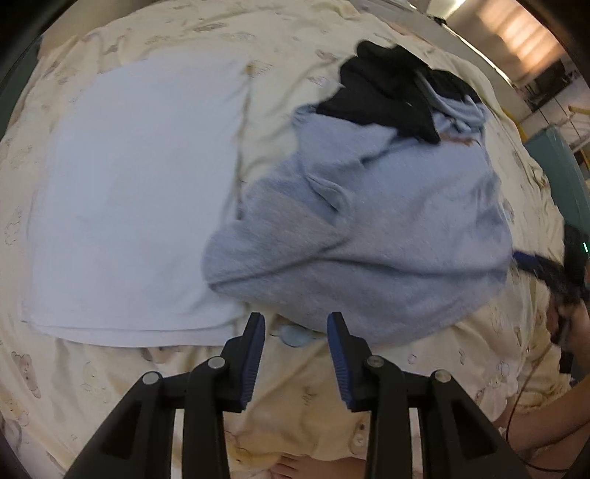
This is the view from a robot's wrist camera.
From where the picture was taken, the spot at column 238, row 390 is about 3 inches away.
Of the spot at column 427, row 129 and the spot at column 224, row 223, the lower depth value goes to the spot at column 224, row 223.
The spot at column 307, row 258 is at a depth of 6 inches.
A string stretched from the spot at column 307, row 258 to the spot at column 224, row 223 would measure 3 inches.
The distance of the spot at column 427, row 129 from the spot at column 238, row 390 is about 12 inches.
